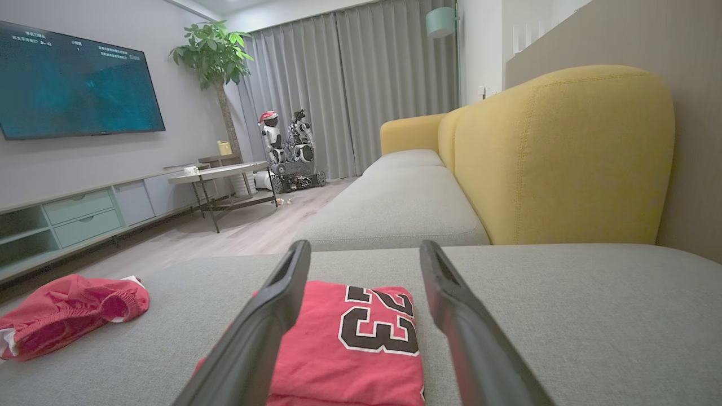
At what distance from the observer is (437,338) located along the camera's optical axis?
0.299m

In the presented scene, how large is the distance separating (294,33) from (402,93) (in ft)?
5.225

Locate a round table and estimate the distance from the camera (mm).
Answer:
[217, 171], 2121 mm

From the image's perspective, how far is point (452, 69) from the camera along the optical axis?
333.6 centimetres

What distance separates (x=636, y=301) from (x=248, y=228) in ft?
7.272

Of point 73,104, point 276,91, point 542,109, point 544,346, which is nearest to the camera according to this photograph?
point 544,346

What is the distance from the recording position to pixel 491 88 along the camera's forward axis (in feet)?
6.250

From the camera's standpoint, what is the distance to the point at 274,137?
369.8cm

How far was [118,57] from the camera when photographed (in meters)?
2.203

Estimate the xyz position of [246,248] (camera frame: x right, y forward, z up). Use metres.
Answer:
(-0.730, 1.752, -0.146)

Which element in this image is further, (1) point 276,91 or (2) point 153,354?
(1) point 276,91

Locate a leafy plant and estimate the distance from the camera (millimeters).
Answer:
[211,50], 2935 millimeters

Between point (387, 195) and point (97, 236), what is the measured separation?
2072mm

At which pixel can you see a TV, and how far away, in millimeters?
(73, 84), 1888 millimeters

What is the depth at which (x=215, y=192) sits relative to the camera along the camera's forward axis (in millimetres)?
3062

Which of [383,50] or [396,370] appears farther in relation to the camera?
[383,50]

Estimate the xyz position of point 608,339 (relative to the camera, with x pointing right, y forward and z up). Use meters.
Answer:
(0.246, 0.269, -0.115)

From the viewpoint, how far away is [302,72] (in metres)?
3.667

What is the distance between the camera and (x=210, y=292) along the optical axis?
0.465 meters

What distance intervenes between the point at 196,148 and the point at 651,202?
11.878ft
